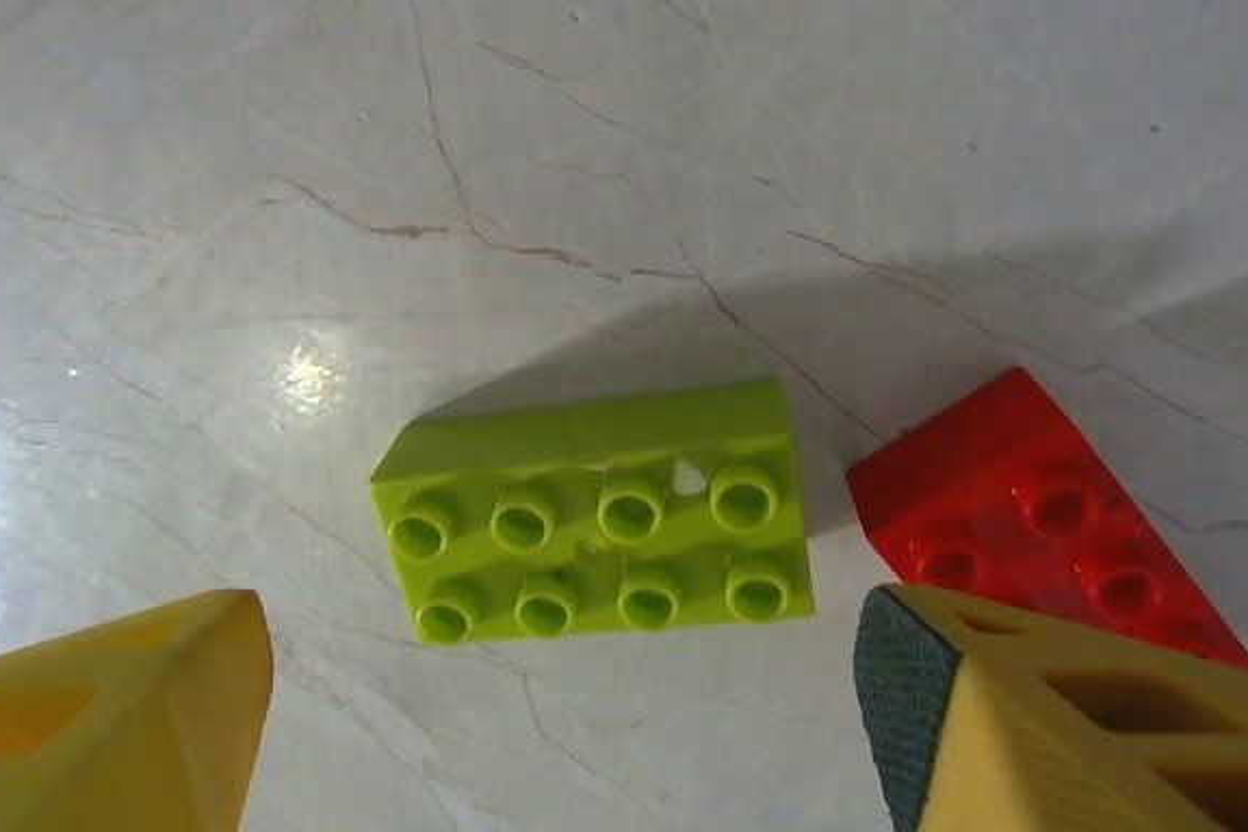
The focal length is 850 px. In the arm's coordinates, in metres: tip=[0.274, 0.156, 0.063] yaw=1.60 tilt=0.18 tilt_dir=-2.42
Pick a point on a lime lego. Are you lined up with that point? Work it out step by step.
Lime lego: at (603, 514)
Going straight down, the gripper lands at: (588, 484)
Gap right in the picture ≈ 0.002 m
Gap up in the picture ≈ -0.002 m
Picture right, in the arm's axes = (cos(yaw), sin(yaw)) = (cos(1.60), sin(1.60)) = (-0.029, 1.000)
Picture up, in the arm's axes = (-sin(yaw), cos(yaw)) = (-1.000, -0.029)
Move = gap right × picture right + gap up × picture up = 0.002 × (-0.029, 1.000) + (-0.002) × (-1.000, -0.029) = (0.002, 0.002) m
New position = tip + move = (0.274, 0.156) + (0.002, 0.002) = (0.276, 0.158) m
Length of the move = √(0.002² + 0.002²) = 0.003 m
Lined up (within 0.02 m)? 0.003 < 0.02, so yes
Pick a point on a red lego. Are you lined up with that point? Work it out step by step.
Red lego: at (1028, 518)
Going straight down, the gripper lands at: (588, 484)
Gap right in the picture ≈ 0.058 m
Gap up in the picture ≈ 0.001 m
Picture right, in the arm's axes = (cos(yaw), sin(yaw)) = (cos(1.60), sin(1.60)) = (-0.029, 1.000)
Picture up, in the arm's axes = (-sin(yaw), cos(yaw)) = (-1.000, -0.029)
Move = gap right × picture right + gap up × picture up = 0.058 × (-0.029, 1.000) + 0.001 × (-1.000, -0.029) = (-0.003, 0.058) m
New position = tip + move = (0.274, 0.156) + (-0.003, 0.058) = (0.271, 0.214) m
Length of the move = √((-0.003)² + 0.058²) = 0.058 m
Lined up (within 0.02 m)? 0.058 ≥ 0.02, so no
